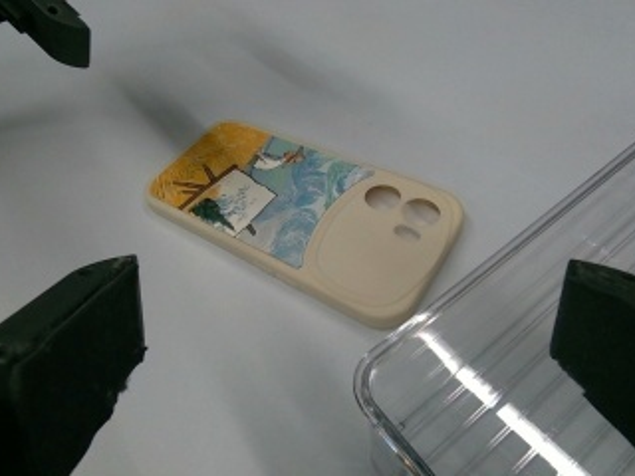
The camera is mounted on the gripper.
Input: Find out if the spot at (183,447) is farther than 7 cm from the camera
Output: Yep
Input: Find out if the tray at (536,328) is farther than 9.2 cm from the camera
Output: Yep
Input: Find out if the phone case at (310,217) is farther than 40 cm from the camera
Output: Nope
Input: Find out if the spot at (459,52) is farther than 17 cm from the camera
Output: Yep
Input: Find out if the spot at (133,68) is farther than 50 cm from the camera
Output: Nope
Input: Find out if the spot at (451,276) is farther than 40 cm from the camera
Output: Nope
